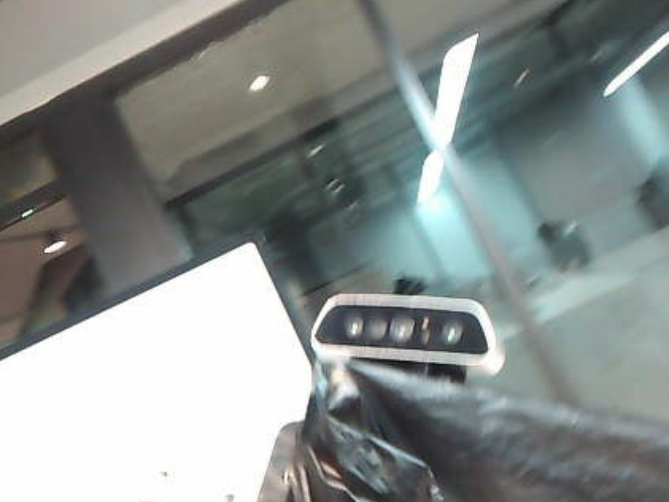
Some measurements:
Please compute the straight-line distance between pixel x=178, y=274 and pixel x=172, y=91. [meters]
about 2.28 m
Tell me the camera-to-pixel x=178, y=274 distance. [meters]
about 1.03 m
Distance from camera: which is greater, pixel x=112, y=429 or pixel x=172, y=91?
pixel x=172, y=91
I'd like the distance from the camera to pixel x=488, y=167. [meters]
about 3.49 m
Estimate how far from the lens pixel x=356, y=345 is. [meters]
about 0.29 m
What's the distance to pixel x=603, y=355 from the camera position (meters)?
about 2.70 m
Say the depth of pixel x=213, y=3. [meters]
about 2.71 m
